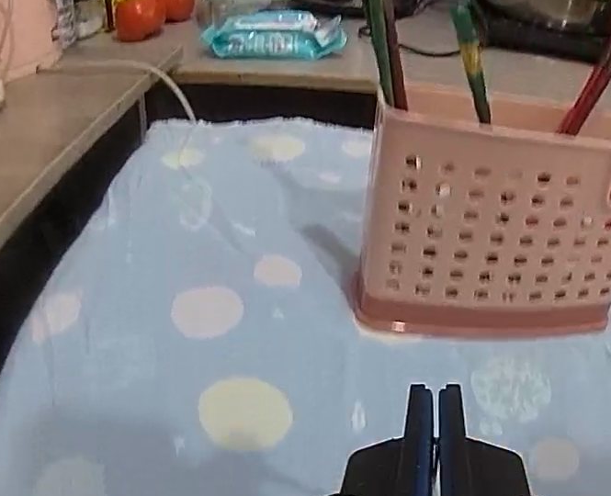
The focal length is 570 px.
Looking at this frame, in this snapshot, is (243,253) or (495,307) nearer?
(495,307)

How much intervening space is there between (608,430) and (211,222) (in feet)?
1.07

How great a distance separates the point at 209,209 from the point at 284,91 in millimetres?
325

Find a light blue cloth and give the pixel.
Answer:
(214, 317)

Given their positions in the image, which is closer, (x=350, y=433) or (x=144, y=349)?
(x=350, y=433)

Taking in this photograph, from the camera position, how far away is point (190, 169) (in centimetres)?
51.9

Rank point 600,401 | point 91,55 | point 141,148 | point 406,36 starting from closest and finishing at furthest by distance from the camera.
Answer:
point 600,401
point 141,148
point 91,55
point 406,36

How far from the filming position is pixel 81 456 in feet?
0.92

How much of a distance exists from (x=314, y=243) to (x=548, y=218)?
7.28 inches

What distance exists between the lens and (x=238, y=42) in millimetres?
742

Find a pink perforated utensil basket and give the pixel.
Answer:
(496, 220)

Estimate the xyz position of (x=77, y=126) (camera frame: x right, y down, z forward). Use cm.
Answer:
(-22.9, -11.6, 51.7)

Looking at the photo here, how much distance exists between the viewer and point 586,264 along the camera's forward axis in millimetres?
332

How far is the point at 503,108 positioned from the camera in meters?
0.34

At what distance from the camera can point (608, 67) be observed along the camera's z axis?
12.27 inches

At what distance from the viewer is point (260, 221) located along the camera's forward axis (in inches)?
17.95

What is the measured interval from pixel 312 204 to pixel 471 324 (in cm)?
18.3

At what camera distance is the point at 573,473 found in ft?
0.88

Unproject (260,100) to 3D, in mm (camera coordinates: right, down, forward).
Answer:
(-66, -197, 749)
